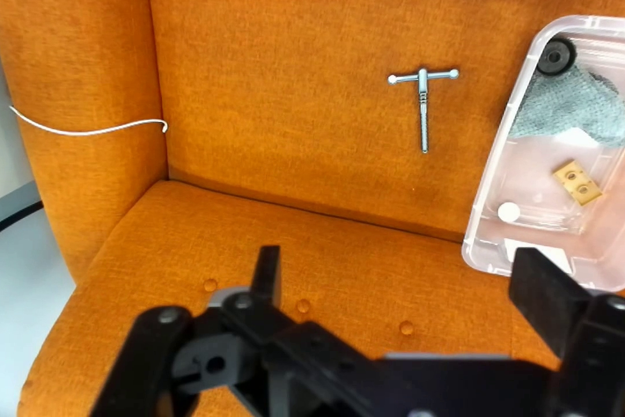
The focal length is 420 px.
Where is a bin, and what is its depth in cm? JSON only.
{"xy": [494, 156], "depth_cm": 63.9}
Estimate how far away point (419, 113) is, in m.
0.733
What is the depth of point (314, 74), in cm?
75.2
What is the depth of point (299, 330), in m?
0.096
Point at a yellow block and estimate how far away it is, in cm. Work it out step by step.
Pixel: (578, 182)
Edges: (562, 165), (592, 200)
Apparent size = √((592 - 562)² + (200 - 165)²) = 46 px
Actual size ≈ 8.2 cm
Depth = focal length × actual size / apparent size = 420 × 8.2 / 46 = 74.9 cm
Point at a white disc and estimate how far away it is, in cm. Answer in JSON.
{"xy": [508, 211], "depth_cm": 80.4}
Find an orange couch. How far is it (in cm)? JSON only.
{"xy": [296, 116], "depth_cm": 80.2}
